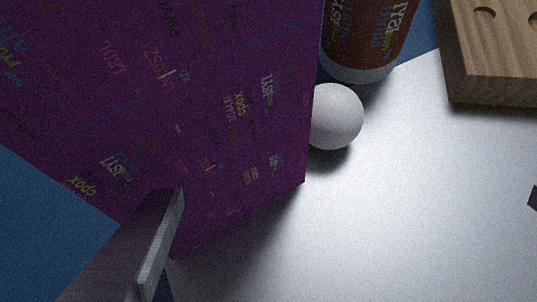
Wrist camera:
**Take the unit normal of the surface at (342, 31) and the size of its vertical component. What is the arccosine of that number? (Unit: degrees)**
90

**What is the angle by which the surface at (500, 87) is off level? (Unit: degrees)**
90

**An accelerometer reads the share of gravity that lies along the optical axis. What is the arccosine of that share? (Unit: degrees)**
29

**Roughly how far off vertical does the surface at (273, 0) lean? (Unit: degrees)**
0

